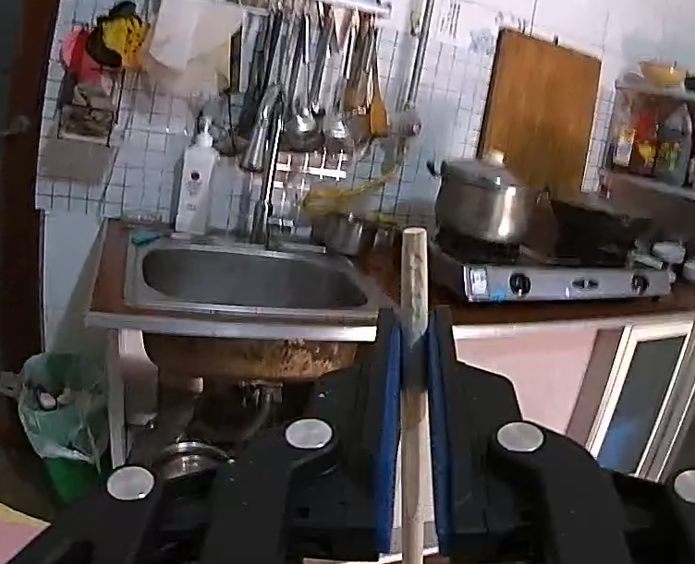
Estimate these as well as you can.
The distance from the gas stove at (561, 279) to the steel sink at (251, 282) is 0.7 m.
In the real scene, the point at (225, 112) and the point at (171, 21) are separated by 0.3 m, point to point.
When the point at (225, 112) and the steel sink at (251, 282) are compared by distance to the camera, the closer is the steel sink at (251, 282).
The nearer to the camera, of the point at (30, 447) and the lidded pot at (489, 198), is the lidded pot at (489, 198).
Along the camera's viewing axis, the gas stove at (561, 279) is 1.3 m out.
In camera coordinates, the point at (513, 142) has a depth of 1.7 m.
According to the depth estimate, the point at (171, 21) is 1.1 m from the camera.
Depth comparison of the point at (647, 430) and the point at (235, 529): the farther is the point at (647, 430).
